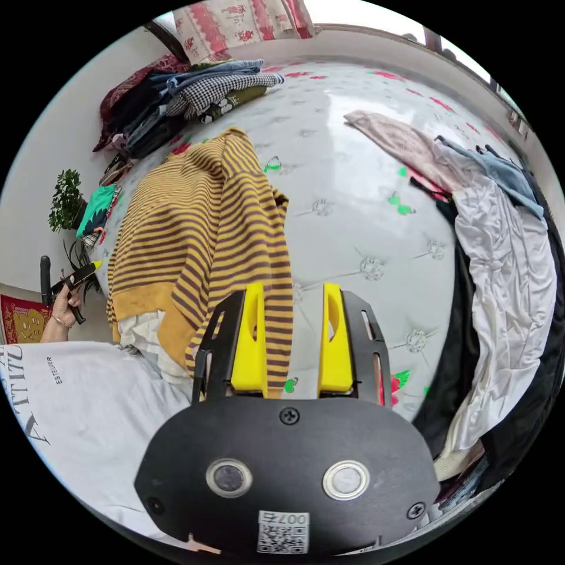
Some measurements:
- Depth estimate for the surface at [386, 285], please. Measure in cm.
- 20.3cm
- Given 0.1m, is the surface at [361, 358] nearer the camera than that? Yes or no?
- yes
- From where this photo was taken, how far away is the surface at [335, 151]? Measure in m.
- 0.259m
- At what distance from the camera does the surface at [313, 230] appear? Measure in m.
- 0.238m
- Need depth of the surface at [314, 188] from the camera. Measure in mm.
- 251mm
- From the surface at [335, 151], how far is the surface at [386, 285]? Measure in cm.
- 28.0cm
